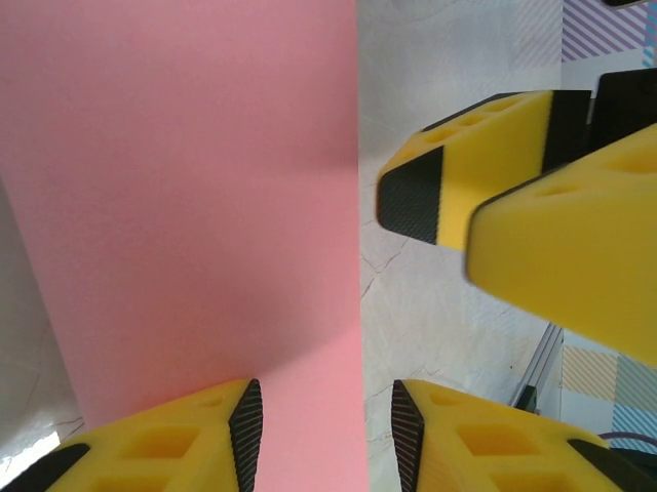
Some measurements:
which is deeper the point at (270, 56) or the point at (415, 177)

point at (270, 56)

Check whether the distance from the camera to the point at (190, 380) exceeds 10 cm. Answer yes or no.

yes

Looking at this photo, what's the depth of the point at (594, 149) in cm? Digits only.

12.7

How far does the point at (371, 128) lie from the point of view of this shot in cm? Digits only.

18.5

